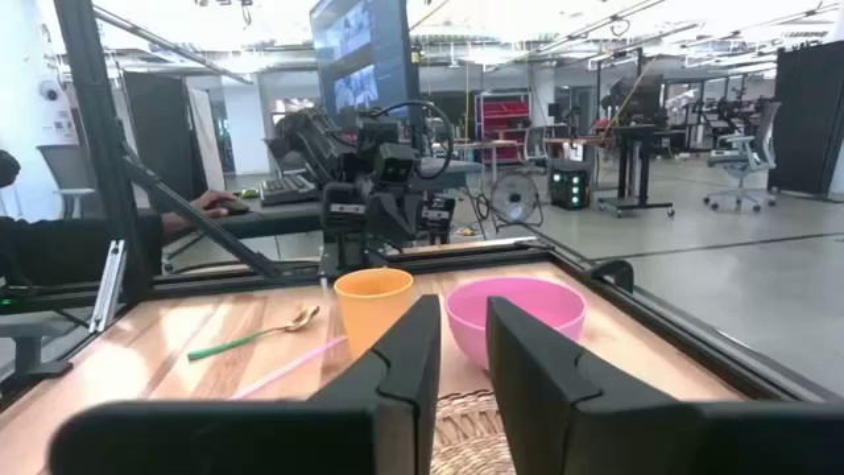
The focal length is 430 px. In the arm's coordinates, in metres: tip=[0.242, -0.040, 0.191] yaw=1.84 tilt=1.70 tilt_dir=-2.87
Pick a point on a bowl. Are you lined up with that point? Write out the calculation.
Bowl: at (546, 298)
Where the gripper would land if it went straight down: below the image
Error right in the image ≈ 0.128 m
Error up in the image ≈ 0.372 m
Image right, in the arm's axes = (cos(yaw), sin(yaw)) = (cos(1.84), sin(1.84)) = (-0.266, 0.964)
Image up, in the arm's axes = (-sin(yaw), cos(yaw)) = (-0.964, -0.266)
Move = error right · image right + error up · image up = 0.128 · (-0.266, 0.964) + 0.372 · (-0.964, -0.266) = (-0.393, 0.024) m
New position = tip + move = (0.242, -0.040) + (-0.393, 0.024) = (-0.151, -0.016) m
Distance to move = √((-0.393)² + 0.024²) = 0.394 m
Lined up (within 0.02 m)? 0.394 ≥ 0.02, so no
